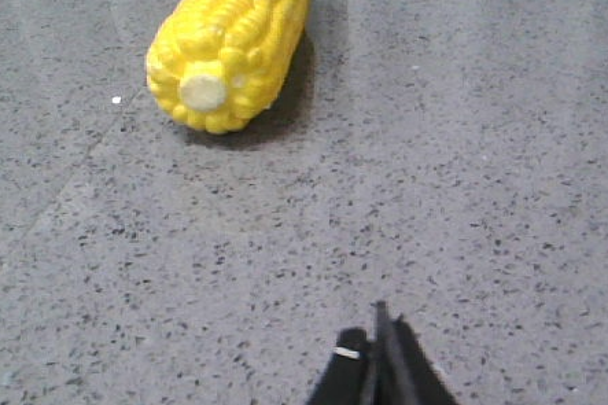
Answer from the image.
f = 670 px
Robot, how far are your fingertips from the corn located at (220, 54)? 6.0 in
